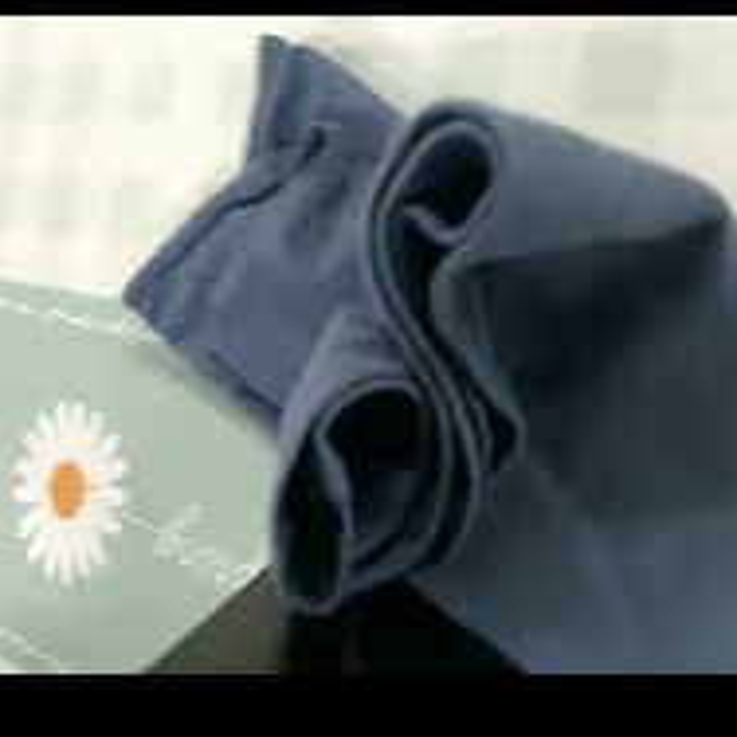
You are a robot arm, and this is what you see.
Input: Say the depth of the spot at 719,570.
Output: 35.0 centimeters
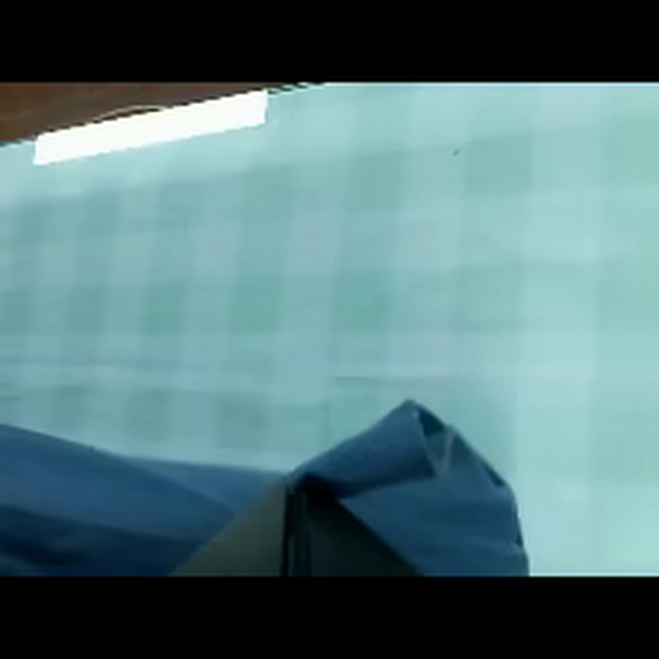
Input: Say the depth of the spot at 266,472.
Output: 43.5 centimeters
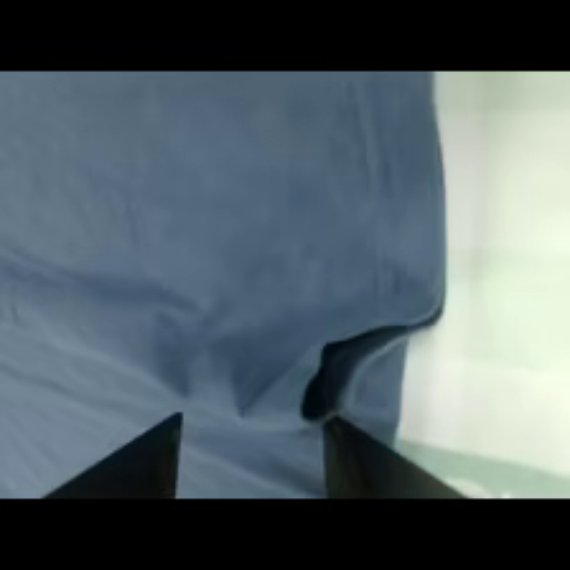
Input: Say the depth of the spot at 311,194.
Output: 20.6 centimeters
